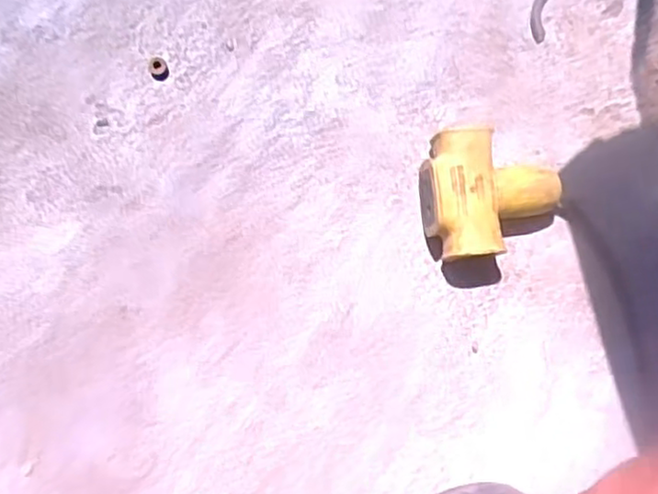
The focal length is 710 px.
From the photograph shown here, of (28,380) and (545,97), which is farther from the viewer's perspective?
(545,97)

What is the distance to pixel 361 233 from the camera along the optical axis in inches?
19.16

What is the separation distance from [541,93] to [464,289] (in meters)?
0.150

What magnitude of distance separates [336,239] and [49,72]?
0.223 metres

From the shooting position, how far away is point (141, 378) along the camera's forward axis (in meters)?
0.469

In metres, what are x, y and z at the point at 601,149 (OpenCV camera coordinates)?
(0.193, -0.069, 0.503)

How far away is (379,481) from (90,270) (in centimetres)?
24.0

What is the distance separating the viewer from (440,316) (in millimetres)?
483

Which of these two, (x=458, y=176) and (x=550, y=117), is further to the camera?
(x=550, y=117)

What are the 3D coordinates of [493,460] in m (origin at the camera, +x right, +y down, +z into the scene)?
(0.112, 0.146, 0.477)

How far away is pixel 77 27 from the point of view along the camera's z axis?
0.491 metres

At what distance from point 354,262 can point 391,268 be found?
0.026 m

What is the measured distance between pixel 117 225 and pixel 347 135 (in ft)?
0.551

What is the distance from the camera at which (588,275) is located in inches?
19.65

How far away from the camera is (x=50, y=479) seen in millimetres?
463

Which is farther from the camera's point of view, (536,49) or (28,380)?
(536,49)

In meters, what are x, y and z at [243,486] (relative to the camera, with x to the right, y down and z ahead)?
(-0.057, 0.160, 0.468)

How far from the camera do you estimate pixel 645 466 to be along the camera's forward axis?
28.3 centimetres

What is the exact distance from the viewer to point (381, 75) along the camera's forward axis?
49.9cm

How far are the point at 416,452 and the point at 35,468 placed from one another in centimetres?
25.2

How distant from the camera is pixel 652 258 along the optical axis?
496mm
